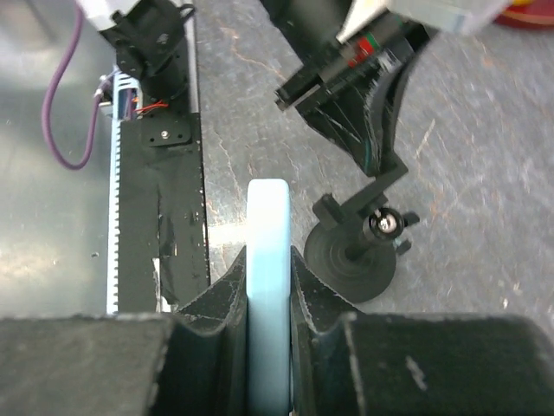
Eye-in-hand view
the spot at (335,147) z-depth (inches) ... 18.6
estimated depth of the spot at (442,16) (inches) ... 5.3
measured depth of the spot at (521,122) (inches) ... 18.6
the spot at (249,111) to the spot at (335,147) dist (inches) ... 5.4
